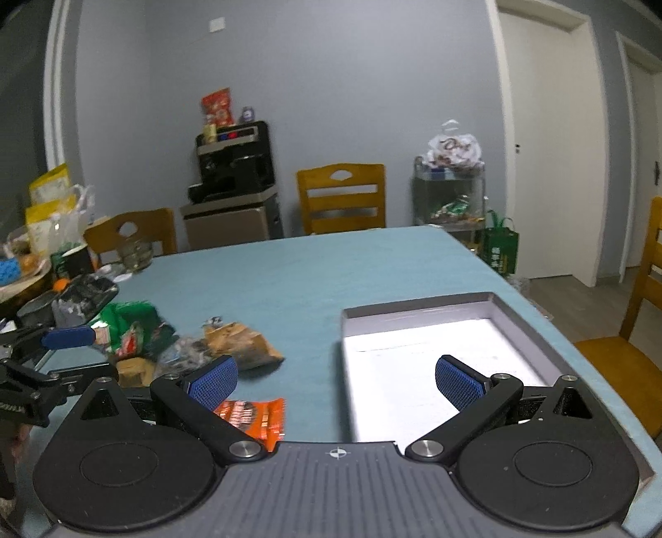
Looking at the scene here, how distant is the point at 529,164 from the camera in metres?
1.586

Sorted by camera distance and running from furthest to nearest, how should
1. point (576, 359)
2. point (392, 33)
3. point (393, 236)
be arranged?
point (392, 33)
point (393, 236)
point (576, 359)

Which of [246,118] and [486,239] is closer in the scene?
[246,118]

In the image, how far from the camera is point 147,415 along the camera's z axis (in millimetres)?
74

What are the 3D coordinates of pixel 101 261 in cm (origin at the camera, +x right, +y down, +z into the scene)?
(-86.4, -7.8, 87.7)

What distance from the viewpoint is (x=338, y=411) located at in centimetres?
26.4

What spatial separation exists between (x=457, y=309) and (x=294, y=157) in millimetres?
1402

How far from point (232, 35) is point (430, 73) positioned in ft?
3.635

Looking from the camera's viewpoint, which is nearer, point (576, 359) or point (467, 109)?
point (576, 359)

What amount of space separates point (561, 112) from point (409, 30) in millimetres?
1163

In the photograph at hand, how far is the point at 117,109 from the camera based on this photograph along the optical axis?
1.065 metres

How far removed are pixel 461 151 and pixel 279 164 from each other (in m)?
0.923

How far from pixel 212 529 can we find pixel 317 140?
164.6cm

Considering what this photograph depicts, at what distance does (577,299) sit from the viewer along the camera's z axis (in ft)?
5.507

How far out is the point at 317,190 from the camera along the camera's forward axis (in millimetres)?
1522

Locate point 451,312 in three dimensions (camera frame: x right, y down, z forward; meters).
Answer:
(0.137, 0.036, 0.357)

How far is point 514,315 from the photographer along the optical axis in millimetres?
301

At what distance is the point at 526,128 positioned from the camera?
1487 millimetres

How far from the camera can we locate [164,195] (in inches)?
62.58

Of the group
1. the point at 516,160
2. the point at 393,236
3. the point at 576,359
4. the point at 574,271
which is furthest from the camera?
the point at 574,271

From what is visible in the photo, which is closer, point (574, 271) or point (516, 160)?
point (516, 160)

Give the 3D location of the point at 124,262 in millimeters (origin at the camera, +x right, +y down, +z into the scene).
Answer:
(-590, -55, 697)

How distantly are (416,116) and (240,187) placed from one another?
0.977 m
